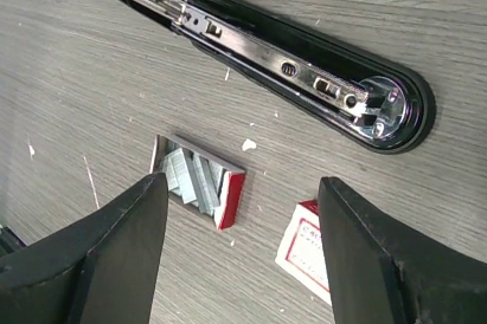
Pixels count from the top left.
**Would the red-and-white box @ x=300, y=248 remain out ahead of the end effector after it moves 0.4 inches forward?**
Yes

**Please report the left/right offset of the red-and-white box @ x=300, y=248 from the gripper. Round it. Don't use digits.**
Right by one inch

